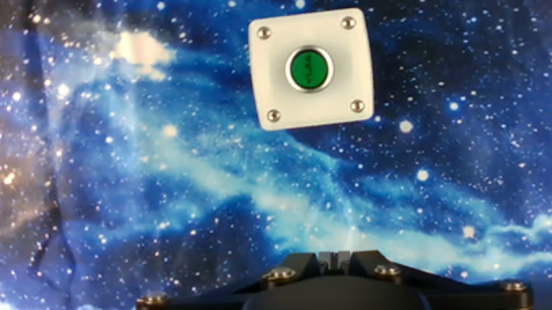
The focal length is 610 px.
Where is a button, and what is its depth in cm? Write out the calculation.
Location: (311, 65)
Opposite edges: (288, 69), (331, 69)
Size in pixels = 331 − 288 = 43 px
Actual size ≈ 2.6 cm
Distance = focal length × actual size / size in pixels = 610 × 2.6 / 43 = 36.9 cm
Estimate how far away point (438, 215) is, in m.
0.45
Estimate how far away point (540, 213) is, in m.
0.45
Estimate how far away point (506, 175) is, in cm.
44.6
